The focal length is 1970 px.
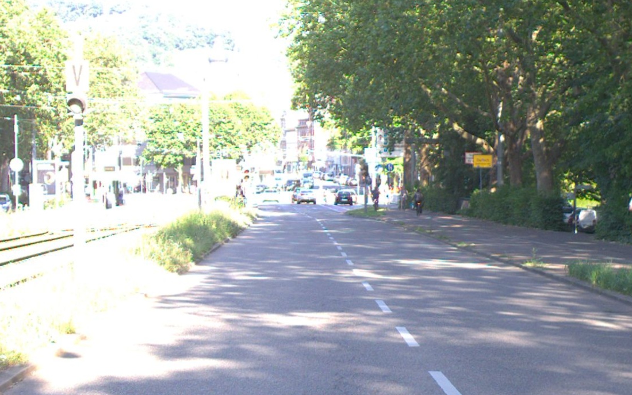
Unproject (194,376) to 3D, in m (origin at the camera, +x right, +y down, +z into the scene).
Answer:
(-1.05, 1.54, 17.02)

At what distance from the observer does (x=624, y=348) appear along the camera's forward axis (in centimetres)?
2097

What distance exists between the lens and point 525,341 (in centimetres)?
2190

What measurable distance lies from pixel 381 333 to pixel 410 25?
4580 centimetres

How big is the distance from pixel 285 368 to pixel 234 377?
992mm

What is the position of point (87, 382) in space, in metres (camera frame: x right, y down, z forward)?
(-1.90, 1.52, 16.32)

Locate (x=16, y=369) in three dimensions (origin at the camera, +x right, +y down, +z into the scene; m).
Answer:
(-2.44, 1.39, 16.01)

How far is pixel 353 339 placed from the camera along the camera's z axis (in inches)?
857

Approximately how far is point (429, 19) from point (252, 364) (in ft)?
168

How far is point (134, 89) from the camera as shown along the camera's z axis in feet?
86.8

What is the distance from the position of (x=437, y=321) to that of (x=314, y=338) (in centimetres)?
385

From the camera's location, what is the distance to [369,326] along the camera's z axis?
23.9 metres

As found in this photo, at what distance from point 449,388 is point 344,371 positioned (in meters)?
1.66

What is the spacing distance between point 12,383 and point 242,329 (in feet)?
25.1

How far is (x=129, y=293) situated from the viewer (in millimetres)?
26199

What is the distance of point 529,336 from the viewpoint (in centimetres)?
2281

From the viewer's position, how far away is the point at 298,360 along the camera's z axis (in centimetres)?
1863

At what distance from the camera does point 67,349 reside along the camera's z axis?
738 inches
